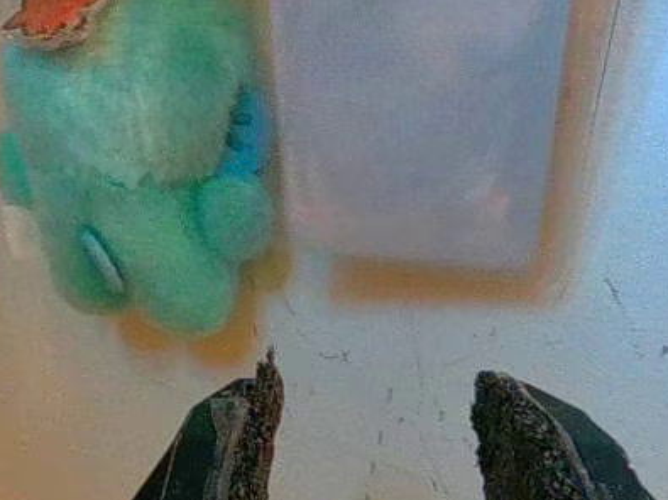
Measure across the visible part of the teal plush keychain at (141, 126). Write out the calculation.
Real size ≈ 5.8 cm
Edge pixels: (9, 126), (268, 126)
Apparent size = 268 - 9 = 259 px
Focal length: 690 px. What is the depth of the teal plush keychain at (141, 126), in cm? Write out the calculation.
Depth = focal length * real size / apparent size = 690 * 5.8 / 259 = 15.5 cm
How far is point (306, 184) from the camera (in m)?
0.163
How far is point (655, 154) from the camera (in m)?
0.124
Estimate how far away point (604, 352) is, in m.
0.140
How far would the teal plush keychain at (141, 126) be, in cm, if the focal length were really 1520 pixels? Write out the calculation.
Depth = focal length * real size / apparent size = 1520 * 5.8 / 259 = 34.0 cm
